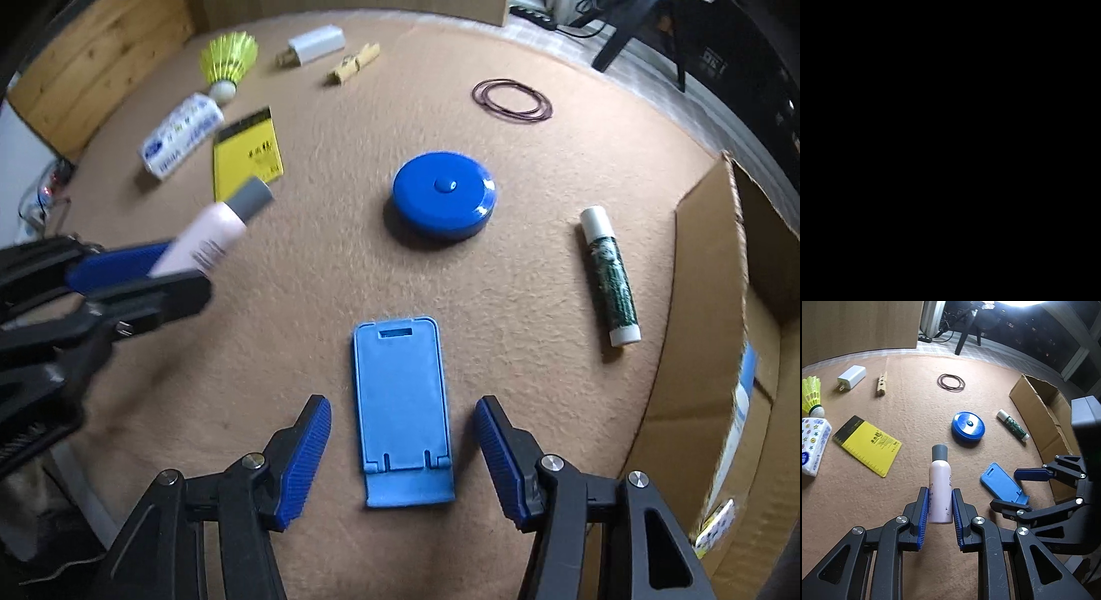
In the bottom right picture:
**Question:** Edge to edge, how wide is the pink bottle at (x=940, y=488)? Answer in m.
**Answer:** 0.02 m or so.

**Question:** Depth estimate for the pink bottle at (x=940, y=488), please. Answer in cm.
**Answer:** It's roughly 11 cm from the lens.

